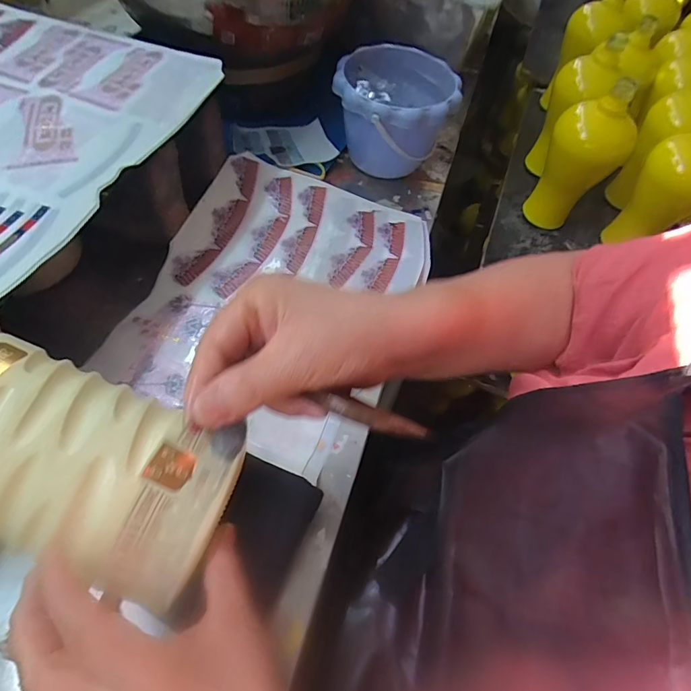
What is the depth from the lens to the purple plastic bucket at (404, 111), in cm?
57.6
